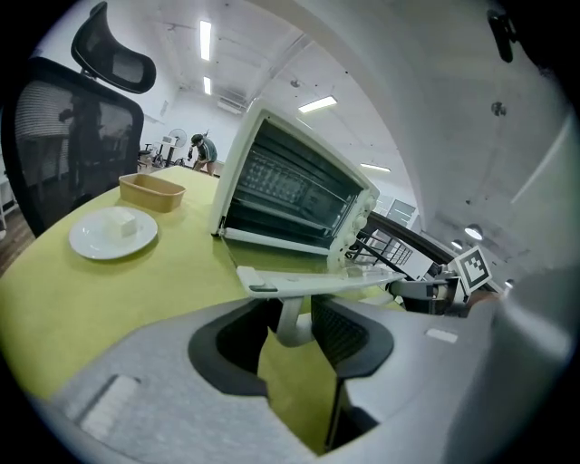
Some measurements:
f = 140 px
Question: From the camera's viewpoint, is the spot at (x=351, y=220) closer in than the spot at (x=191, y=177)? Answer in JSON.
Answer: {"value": true}

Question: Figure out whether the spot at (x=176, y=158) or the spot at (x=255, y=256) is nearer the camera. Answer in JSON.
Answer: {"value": "spot at (x=255, y=256)"}

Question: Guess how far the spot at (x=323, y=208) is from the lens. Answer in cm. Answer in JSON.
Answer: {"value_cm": 38}

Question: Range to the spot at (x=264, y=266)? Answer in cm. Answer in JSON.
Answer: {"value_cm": 26}

